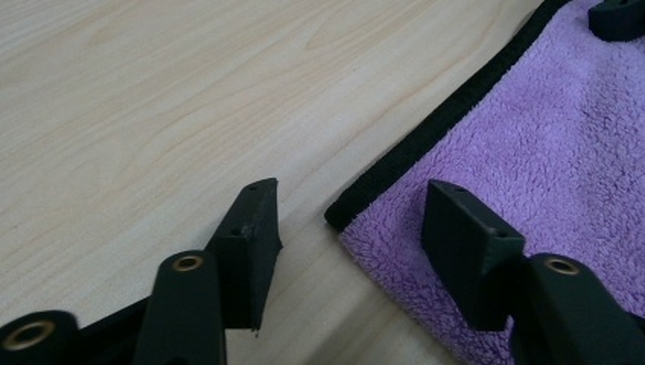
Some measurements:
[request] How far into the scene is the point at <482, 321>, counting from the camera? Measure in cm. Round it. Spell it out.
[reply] seven centimetres
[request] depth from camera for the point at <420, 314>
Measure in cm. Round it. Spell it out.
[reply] ten centimetres
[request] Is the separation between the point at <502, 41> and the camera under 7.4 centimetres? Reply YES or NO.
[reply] NO
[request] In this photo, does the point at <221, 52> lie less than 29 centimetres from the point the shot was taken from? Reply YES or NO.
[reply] YES
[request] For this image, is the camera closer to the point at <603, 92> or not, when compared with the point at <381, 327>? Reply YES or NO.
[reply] NO
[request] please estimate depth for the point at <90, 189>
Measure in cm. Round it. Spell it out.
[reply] twelve centimetres
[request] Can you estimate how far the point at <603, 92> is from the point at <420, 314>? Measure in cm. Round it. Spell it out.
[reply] thirteen centimetres
